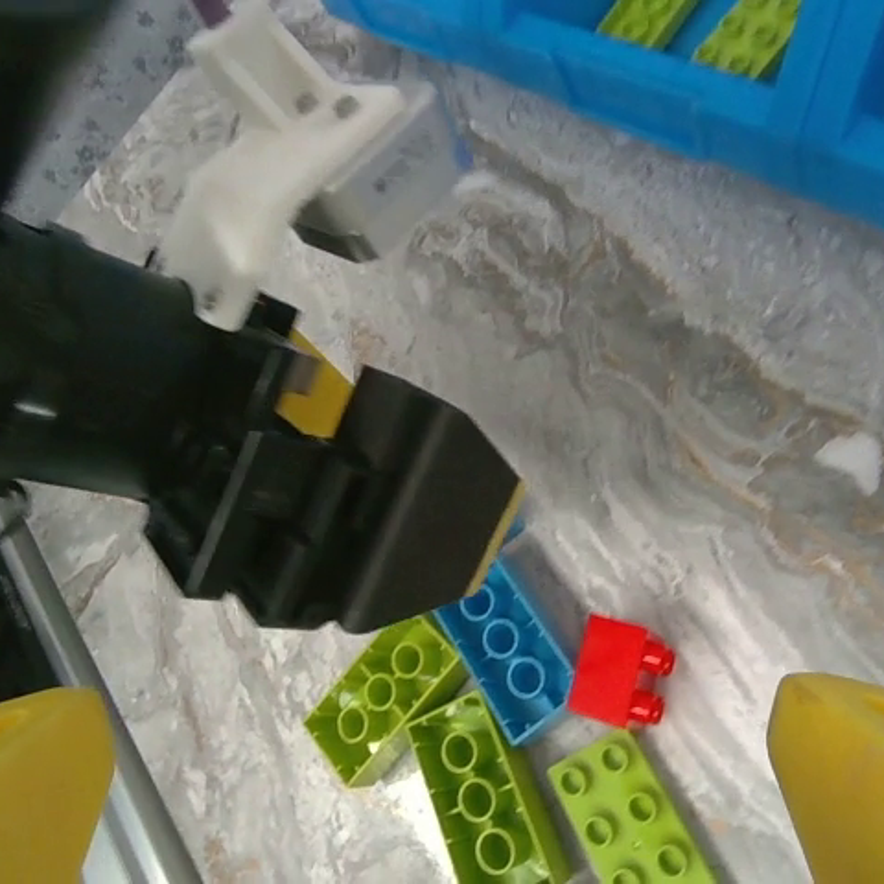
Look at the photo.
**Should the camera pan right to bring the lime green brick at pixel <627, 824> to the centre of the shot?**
Yes.

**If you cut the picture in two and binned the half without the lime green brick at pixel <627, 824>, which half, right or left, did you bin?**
Left.

